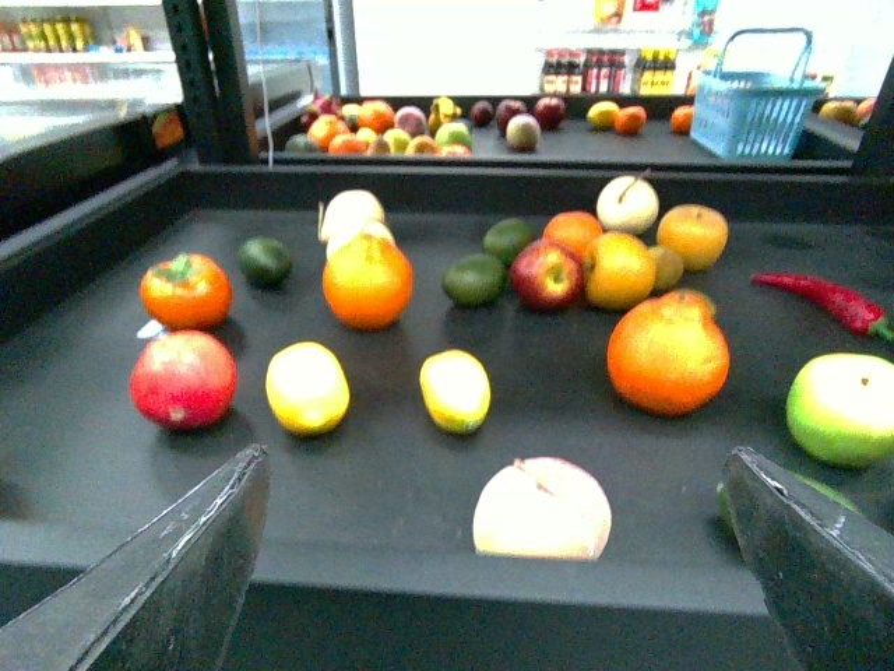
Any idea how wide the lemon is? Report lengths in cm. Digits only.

5.9

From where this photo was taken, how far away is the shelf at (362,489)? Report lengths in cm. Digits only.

41.4

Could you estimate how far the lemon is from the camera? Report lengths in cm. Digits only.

45.6

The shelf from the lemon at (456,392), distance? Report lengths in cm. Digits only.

10.7

